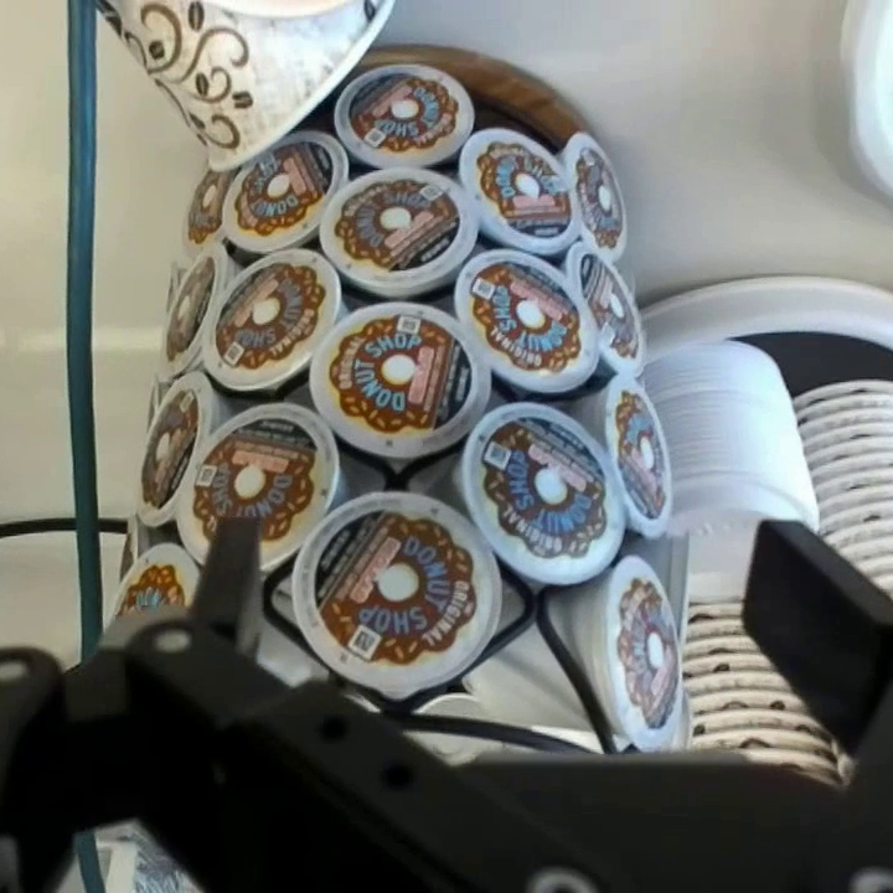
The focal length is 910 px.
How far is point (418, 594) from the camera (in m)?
0.22
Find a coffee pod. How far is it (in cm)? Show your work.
Location: (398, 572)
Endpoints: (325, 521), (469, 665)
Size in the image = √((469 − 325)² + (665 − 521)²) = 204 px
Physical size ≈ 5.0 cm
Depth = focal length × physical size / size in the image = 910 × 5.0 / 204 = 22.3 cm
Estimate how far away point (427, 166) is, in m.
0.31
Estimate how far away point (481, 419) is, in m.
0.24
